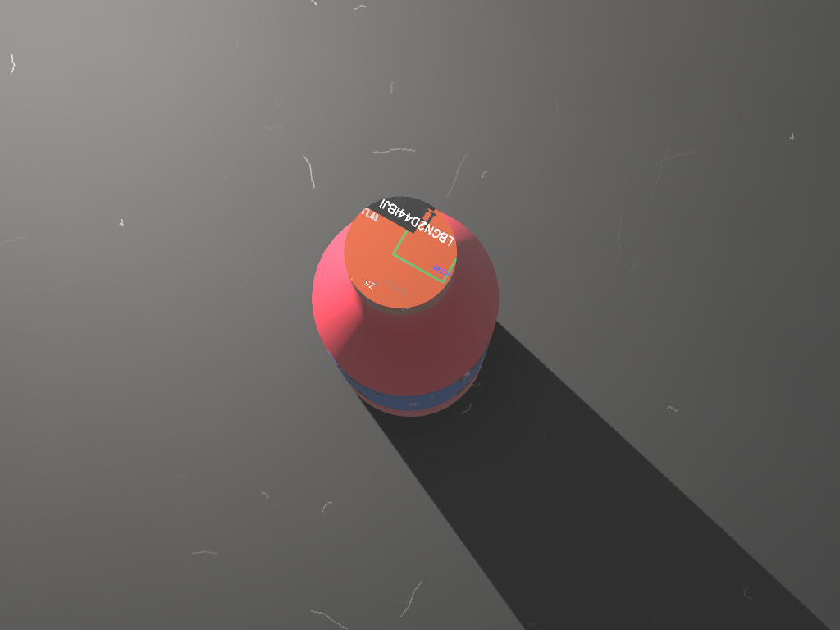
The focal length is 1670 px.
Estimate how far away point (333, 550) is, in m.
0.663
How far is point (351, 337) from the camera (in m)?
0.512
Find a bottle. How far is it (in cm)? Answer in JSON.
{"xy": [406, 306], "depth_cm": 44.1}
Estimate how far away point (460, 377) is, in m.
0.553
